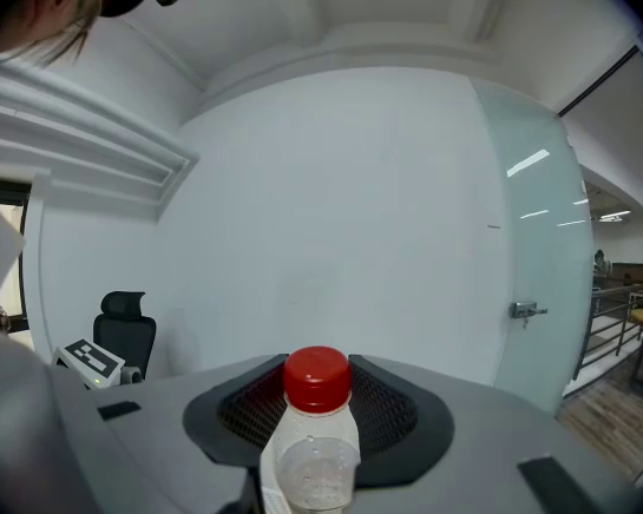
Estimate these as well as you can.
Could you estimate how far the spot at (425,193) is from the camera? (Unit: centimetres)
Approximately 76.5cm.
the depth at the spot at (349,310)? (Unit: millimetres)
About 839mm.
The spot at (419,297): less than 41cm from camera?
no
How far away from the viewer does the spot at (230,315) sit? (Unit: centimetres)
97.5cm or so.
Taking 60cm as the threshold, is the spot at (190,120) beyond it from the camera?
yes
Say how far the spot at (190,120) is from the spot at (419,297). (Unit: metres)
Just about 2.049m.
